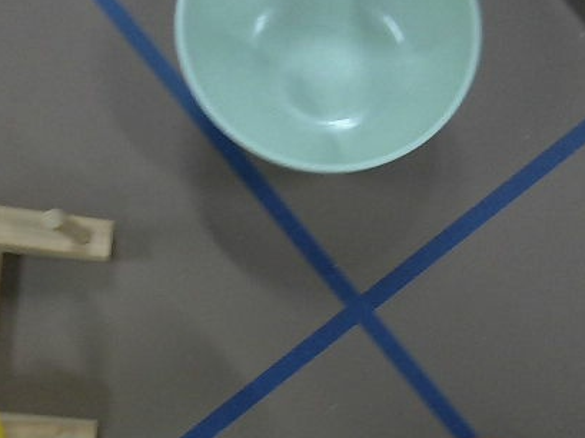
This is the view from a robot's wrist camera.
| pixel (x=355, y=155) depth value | 32.0 centimetres |
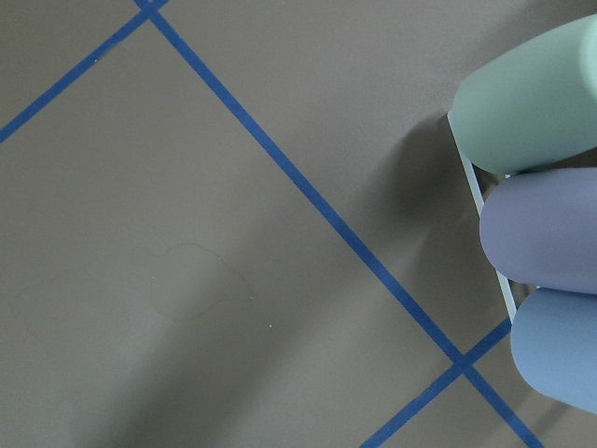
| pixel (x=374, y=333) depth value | 35.2 centimetres |
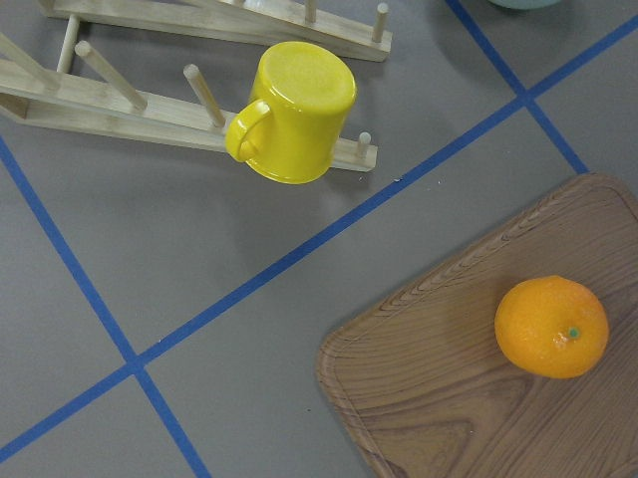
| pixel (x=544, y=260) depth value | 37.6 centimetres |
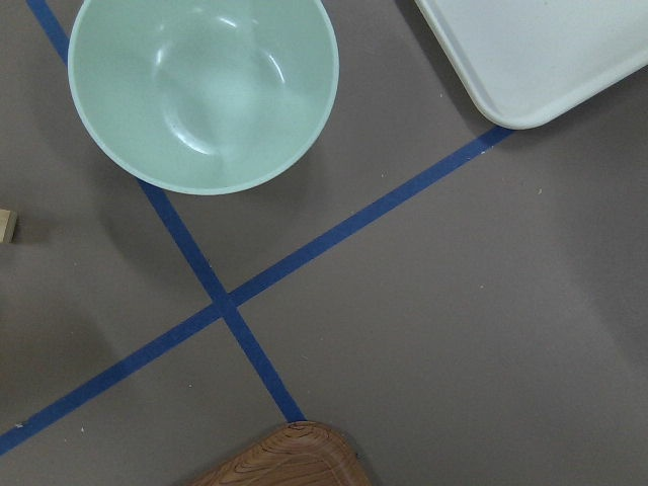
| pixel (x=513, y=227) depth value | 30.4 centimetres |
